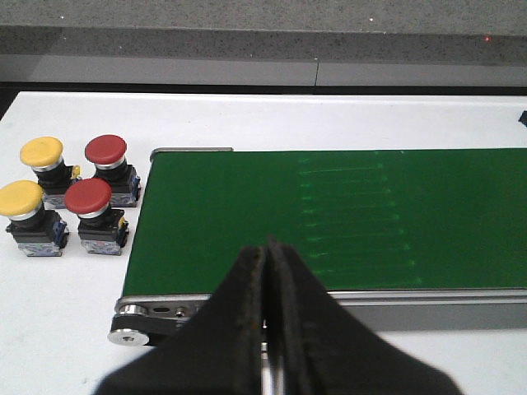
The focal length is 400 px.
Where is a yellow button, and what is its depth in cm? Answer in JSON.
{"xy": [20, 197], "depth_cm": 34.1}
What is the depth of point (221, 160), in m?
0.385
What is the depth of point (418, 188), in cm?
36.4
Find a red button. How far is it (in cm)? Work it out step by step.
Pixel: (107, 148)
Opposite edges: (85, 149), (125, 149)
Span in pixels = 125 - 85 = 40 px
Physical span ~ 3.7 cm
Depth = focal length * physical span / span in pixels = 400 * 3.7 / 40 = 37.0 cm
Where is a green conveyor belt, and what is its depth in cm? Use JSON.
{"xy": [375, 220], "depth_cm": 33.9}
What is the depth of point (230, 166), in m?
0.380
